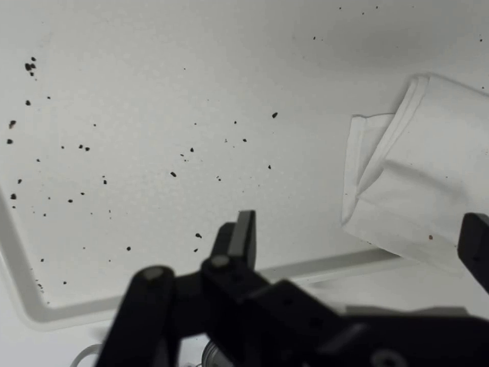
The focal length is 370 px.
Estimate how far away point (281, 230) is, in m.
0.437
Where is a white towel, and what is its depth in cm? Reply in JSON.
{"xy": [442, 157], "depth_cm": 39.5}
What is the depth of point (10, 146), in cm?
41.5
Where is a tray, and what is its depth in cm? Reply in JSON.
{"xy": [205, 90], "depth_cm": 39.8}
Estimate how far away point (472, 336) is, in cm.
9.0
